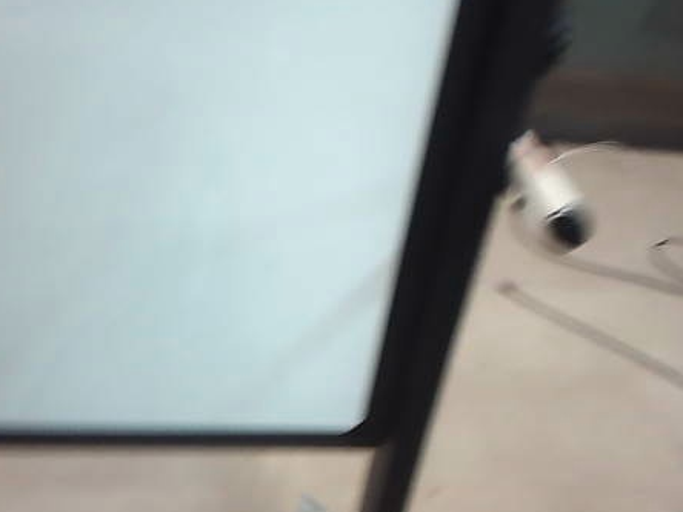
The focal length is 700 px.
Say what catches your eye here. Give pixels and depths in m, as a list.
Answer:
- tan floor (582,417): 1.375 m

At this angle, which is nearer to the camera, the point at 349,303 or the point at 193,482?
the point at 349,303

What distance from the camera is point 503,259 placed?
73.05 inches

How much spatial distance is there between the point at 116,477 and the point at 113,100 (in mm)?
1078

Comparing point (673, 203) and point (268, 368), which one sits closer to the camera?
point (268, 368)

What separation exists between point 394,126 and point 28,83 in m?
0.143

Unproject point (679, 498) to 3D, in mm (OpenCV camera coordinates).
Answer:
(605, 436, 1235)

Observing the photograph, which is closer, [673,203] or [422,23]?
[422,23]

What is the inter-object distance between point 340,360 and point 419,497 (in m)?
0.890

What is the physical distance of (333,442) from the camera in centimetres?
38.4

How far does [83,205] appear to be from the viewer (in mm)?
300

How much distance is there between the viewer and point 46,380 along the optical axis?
1.130 feet

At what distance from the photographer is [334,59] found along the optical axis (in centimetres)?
27.6

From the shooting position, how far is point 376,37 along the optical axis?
27.3 cm

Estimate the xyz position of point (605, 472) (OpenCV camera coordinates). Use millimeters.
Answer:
(483, 397, 1264)

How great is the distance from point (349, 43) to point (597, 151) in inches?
95.68

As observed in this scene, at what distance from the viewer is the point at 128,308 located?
328 millimetres

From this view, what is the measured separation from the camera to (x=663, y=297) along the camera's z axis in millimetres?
1796
